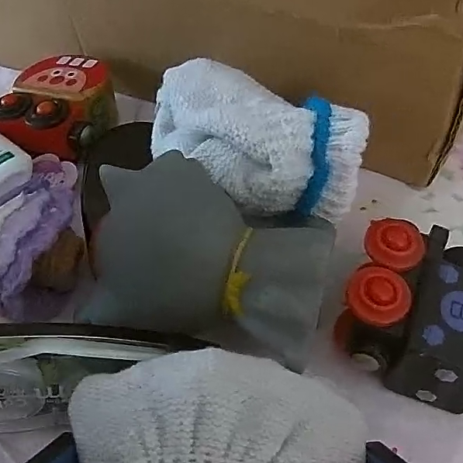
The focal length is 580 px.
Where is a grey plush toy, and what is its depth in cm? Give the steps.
Location: (176, 256)
Endpoints: (189, 332), (222, 188)
Size in pixels = √((222 − 189)² + (332 − 188)²) = 148 px
Real size ≈ 4.2 cm
Distance = focal length × real size / size in pixels = 580 × 4.2 / 148 = 16.5 cm
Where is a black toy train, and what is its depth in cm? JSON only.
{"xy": [422, 319], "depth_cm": 15.7}
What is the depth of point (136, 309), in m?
0.16
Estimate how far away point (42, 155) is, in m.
0.22
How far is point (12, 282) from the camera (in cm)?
16.7
